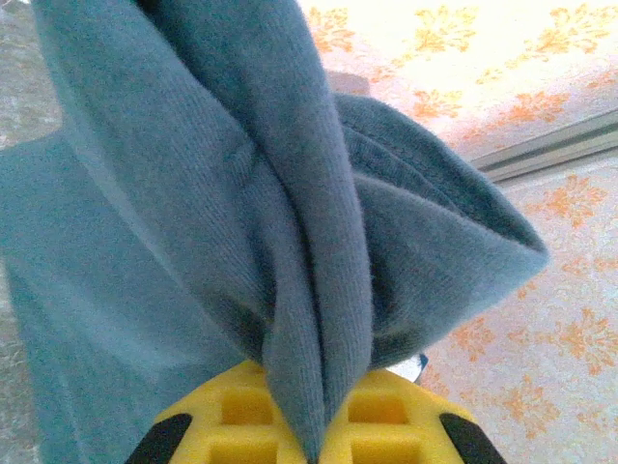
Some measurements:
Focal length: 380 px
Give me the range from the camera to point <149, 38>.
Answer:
6.8 cm.
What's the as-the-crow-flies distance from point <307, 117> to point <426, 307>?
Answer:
4.2 cm.
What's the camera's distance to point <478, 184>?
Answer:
8.3 cm.
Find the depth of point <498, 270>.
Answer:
7.4 cm.
